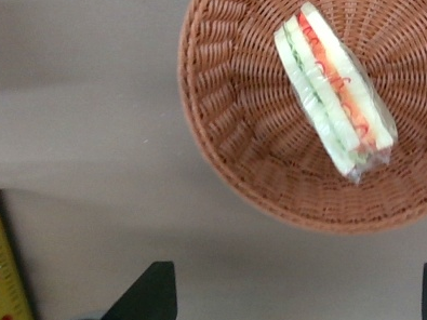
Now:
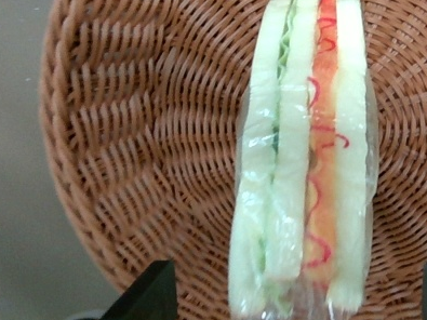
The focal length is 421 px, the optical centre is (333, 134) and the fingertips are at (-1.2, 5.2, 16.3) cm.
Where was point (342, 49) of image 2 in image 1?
[321, 39]
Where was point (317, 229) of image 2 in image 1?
[357, 122]
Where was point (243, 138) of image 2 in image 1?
[304, 105]
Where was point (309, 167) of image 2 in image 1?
[339, 100]
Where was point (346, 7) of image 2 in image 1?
[312, 16]
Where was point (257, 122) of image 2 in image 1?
[306, 95]
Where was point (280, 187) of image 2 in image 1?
[331, 114]
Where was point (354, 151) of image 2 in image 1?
[354, 81]
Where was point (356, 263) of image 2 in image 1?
[380, 126]
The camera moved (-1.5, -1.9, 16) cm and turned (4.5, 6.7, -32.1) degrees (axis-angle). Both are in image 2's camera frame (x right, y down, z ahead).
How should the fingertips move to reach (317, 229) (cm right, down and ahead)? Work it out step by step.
In image 1: (357, 122)
Lens distortion: small
With the camera's turn undone = (357, 122) rotated by (-4.5, -6.7, 32.1) degrees = (304, 155)
Shift in y = 155 - 229 = -74 px
Pixels from centre = 155 - 134 = 21 px
Depth = (focal length × move down - pixels from centre × move ahead) / shift = (421 × (-1.9) - 21 × 16) / (-74) = (-799.9 - 336) / (-74) = -1135.9 / (-74) = 15.4 cm
Right of the camera = (x - centre x) × depth / focal length = (317 - 333) × 15.4 / 421 = -0.6 cm
Down from the camera = (y - centre y) × depth / focal length = (229 - 134) × 15.4 / 421 = 3.5 cm
Offset = (right, down, depth) - fingertips = (-0.6, 3.5, 15.4) - (-1.2, 5.2, 16.3) = (0.6, -1.7, -0.9) cm
Between the fingers? no
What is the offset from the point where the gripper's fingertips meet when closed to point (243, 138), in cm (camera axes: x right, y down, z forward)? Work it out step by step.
In image 1: (304, 105)
Lens distortion: small, but the parallax is too slight for a reliable depth
Estimated depth ≈ 16.3 cm
Right of the camera = (x - centre x) × depth / focal length = (243 - 333) × 16.3 / 421 = -3.5 cm
Down from the camera = (y - centre y) × depth / focal length = (138 - 134) × 16.3 / 421 = 0.2 cm
Offset = (right, down, depth) - fingertips = (-3.5, 0.2, 16.3) - (-1.2, 5.2, 16.3) = (-2.3, -5.0, 0.0) cm
Between the fingers? no
